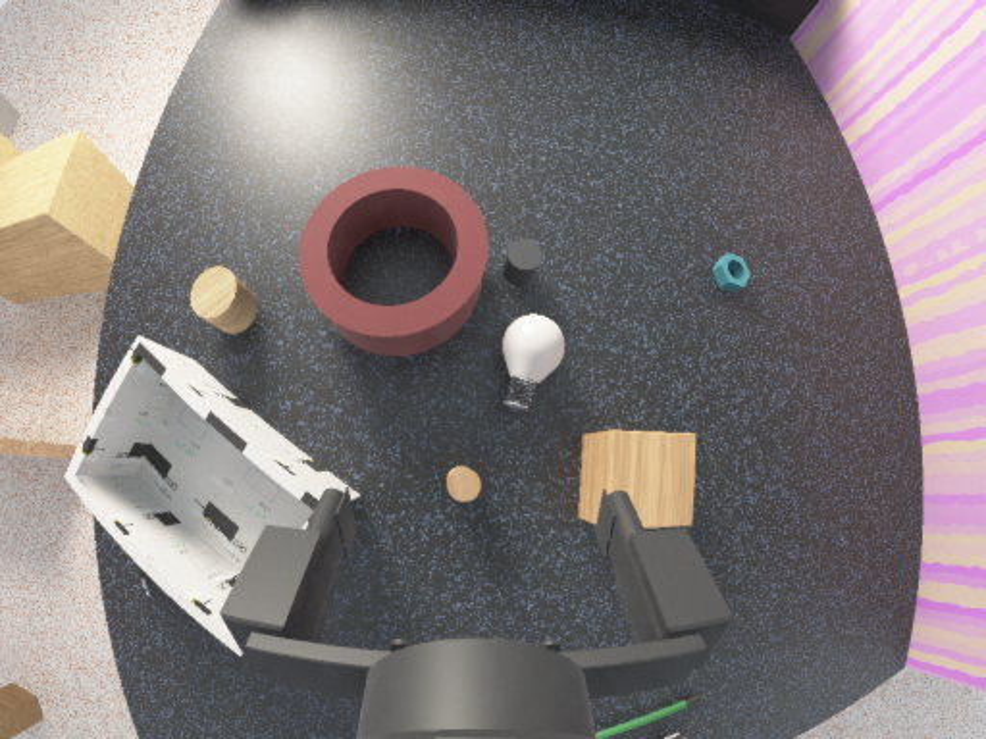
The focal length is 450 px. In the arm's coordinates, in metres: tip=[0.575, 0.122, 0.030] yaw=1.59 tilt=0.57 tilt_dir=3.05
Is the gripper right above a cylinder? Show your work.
Cylinder: pixel (463, 484)
Where the gripper would land: (466, 496)
Error right in the image ≈ -0.002 m
Error up in the image ≈ 0.007 m
Image right, in the arm's axes = (cos(yaw), sin(yaw)) = (cos(1.59), sin(1.59)) = (-0.019, 1.000)
Image up, in the arm's axes = (-sin(yaw), cos(yaw)) = (-1.000, -0.019)
Move = error right * image right + error up * image up = -0.002 * (-0.019, 1.000) + 0.007 * (-1.000, -0.019) = (-0.007, -0.002) m
Target = tip + move = (0.575, 0.122) + (-0.007, -0.002) = (0.568, 0.120) m
Length of the move = sqrt((-0.007)^2 + (-0.002)^2) = 0.007 m
Lined up (within 0.02 m)? 0.007 < 0.02, so yes
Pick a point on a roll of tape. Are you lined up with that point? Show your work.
Roll of tape: pixel (374, 214)
Where the gripper would land: (466, 496)
Error right in the image ≈ -0.063 m
Error up in the image ≈ 0.172 m
Image right, in the arm's axes = (cos(yaw), sin(yaw)) = (cos(1.59), sin(1.59)) = (-0.019, 1.000)
Image up, in the arm's axes = (-sin(yaw), cos(yaw)) = (-1.000, -0.019)
Move = error right * image right + error up * image up = -0.063 * (-0.019, 1.000) + 0.172 * (-1.000, -0.019) = (-0.171, -0.066) m
Target = tip + move = (0.575, 0.122) + (-0.171, -0.066) = (0.404, 0.056) m
Length of the move = sqrt((-0.171)^2 + (-0.066)^2) = 0.183 m
Lined up (within 0.02 m)? 0.183 >= 0.02, so no
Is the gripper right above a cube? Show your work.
Cube: pixel (642, 474)
Where the gripper would land: (466, 496)
Error right in the image ≈ 0.093 m
Error up in the image ≈ 0.011 m
Image right, in the arm's axes = (cos(yaw), sin(yaw)) = (cos(1.59), sin(1.59)) = (-0.019, 1.000)
Image up, in the arm's axes = (-sin(yaw), cos(yaw)) = (-1.000, -0.019)
Move = error right * image right + error up * image up = 0.093 * (-0.019, 1.000) + 0.011 * (-1.000, -0.019) = (-0.013, 0.093) m
Target = tip + move = (0.575, 0.122) + (-0.013, 0.093) = (0.562, 0.215) m
Length of the move = sqrt((-0.013)^2 + 0.093^2) = 0.094 m
Lined up (within 0.02 m)? 0.094 >= 0.02, so no
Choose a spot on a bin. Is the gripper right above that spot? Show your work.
Bin: pixel (189, 478)
Where the gripper would land: (466, 496)
Error right in the image ≈ -0.185 m
Error up in the image ≈ -0.004 m
Image right, in the arm's axes = (cos(yaw), sin(yaw)) = (cos(1.59), sin(1.59)) = (-0.019, 1.000)
Image up, in the arm's axes = (-sin(yaw), cos(yaw)) = (-1.000, -0.019)
Move = error right * image right + error up * image up = -0.185 * (-0.019, 1.000) + (-0.004) * (-1.000, -0.019) = (0.008, -0.185) m
Target = tip + move = (0.575, 0.122) + (0.008, -0.185) = (0.583, -0.063) m
Length of the move = sqrt(0.008^2 + (-0.185)^2) = 0.185 m
Lined up (within 0.02 m)? 0.185 >= 0.02, so no
